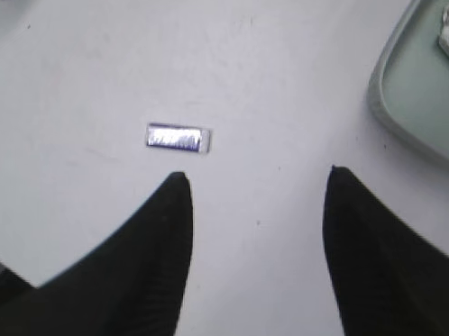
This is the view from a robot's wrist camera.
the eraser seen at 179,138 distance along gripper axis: 22.4 cm
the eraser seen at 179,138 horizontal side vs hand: left
